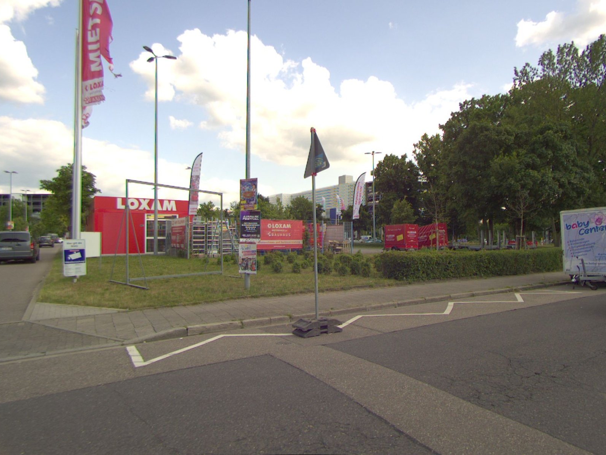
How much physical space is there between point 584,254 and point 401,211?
33.5 meters

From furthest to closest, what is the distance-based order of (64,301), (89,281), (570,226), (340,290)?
(570,226) → (89,281) → (340,290) → (64,301)

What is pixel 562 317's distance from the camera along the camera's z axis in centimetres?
683

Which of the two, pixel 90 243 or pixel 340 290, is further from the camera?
pixel 90 243

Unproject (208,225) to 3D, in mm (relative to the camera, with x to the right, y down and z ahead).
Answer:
(-5357, -116, 21212)

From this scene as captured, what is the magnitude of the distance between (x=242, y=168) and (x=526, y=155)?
2592 centimetres

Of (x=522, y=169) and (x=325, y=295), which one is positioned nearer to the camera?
(x=325, y=295)

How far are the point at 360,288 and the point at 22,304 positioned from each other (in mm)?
8106

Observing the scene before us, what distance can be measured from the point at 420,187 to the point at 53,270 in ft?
236

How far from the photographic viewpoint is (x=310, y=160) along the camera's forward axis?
6.57 meters

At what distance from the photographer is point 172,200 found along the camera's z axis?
25.3 m

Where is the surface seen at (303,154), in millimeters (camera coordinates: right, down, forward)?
(14, -1249, 6636)

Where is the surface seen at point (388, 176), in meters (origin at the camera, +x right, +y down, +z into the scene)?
(17.23, -9.94, 74.97)

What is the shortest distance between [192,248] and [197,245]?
58cm

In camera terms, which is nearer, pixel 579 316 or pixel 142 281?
pixel 579 316

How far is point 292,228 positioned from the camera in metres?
23.8

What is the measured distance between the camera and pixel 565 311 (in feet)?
24.2

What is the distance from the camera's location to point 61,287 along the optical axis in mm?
10006

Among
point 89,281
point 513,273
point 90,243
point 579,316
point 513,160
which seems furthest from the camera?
point 513,160

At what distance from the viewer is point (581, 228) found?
1224cm

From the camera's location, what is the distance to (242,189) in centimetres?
1044

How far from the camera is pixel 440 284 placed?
447 inches

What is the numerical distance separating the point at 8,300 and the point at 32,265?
12.0m
